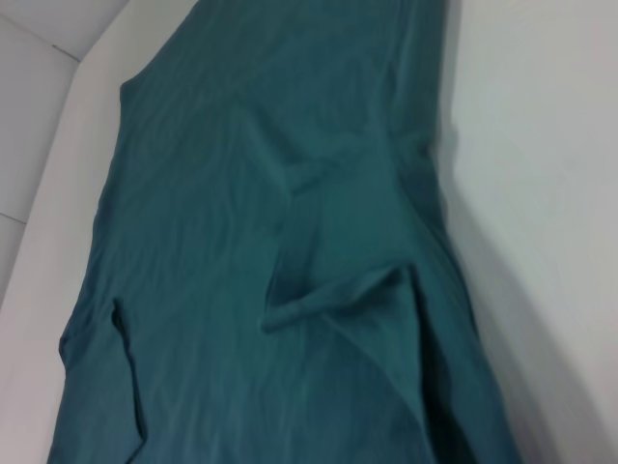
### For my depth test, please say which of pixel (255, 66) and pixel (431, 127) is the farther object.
pixel (255, 66)

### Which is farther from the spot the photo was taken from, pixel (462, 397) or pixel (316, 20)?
pixel (316, 20)

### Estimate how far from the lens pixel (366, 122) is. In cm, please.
37.6 centimetres

